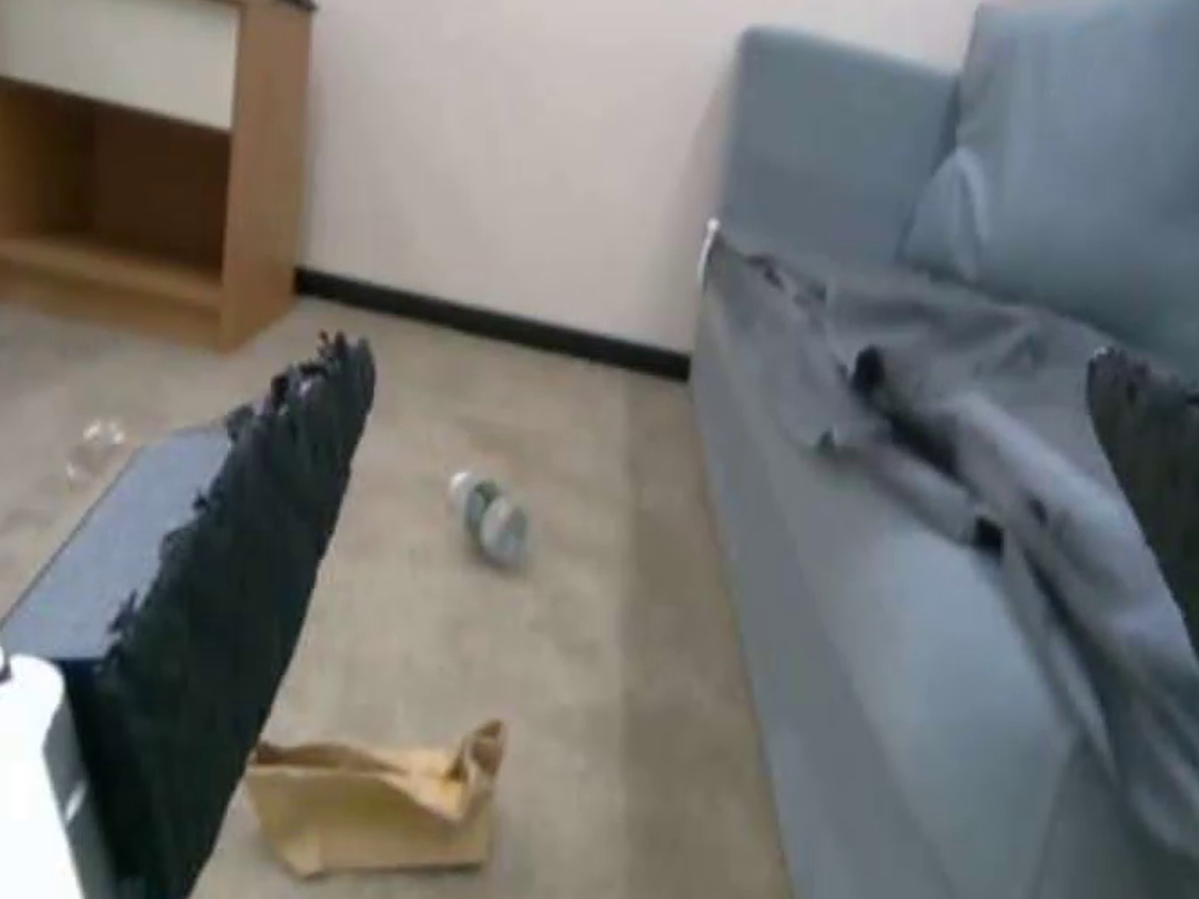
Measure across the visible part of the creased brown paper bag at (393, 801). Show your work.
Physical size ≈ 16.5 cm
Opposite edges: (258, 814), (491, 792)
Apparent size = √((491 - 258)² + (814 - 792)²) = 234 px
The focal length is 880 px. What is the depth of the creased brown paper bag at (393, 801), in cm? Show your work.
Distance = focal length × physical size / apparent size = 880 × 16.5 / 234 = 62.1 cm
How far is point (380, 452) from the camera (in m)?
1.262
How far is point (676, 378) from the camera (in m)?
1.909
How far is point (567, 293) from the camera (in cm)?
186.2
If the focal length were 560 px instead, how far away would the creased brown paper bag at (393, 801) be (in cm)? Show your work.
Distance = focal length × physical size / apparent size = 560 × 16.5 / 234 = 39.5 cm
